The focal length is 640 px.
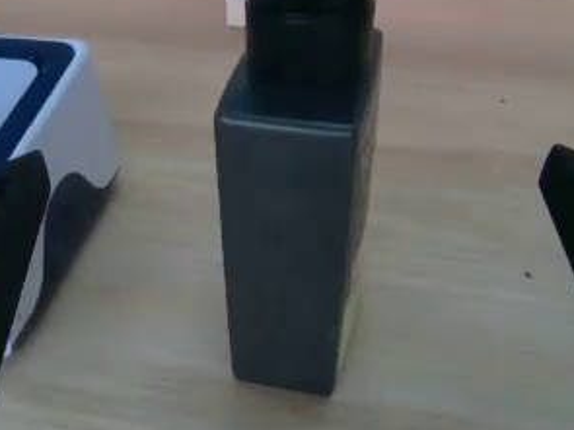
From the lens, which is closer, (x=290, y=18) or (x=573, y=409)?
(x=290, y=18)

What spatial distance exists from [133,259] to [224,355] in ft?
0.225

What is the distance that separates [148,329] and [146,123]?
0.482ft

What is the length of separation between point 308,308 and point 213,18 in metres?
0.309

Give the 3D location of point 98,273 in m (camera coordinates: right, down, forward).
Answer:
(-0.086, 0.027, 0.286)

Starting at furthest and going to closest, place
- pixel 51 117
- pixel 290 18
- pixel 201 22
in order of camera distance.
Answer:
1. pixel 201 22
2. pixel 51 117
3. pixel 290 18

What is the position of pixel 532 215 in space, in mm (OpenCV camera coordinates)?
(118, 0, 313)

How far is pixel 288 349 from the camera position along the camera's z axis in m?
0.214

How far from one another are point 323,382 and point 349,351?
3.5 cm

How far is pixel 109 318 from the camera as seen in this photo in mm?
269

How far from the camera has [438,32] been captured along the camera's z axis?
1.409 feet

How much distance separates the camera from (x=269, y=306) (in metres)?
0.199

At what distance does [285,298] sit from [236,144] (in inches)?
2.33

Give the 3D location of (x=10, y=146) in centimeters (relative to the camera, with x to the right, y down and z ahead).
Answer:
(-9.8, -2.4, 21.9)

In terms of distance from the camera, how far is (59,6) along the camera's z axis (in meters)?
0.471

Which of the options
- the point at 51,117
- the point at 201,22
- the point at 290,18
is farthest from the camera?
the point at 201,22

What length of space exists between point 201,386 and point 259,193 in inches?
4.32

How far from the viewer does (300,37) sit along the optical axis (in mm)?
153

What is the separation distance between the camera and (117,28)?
443 millimetres

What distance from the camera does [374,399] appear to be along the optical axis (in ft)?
0.801

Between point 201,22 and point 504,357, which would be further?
point 201,22

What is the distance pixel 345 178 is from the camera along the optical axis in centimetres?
16.0

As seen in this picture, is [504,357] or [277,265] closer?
[277,265]
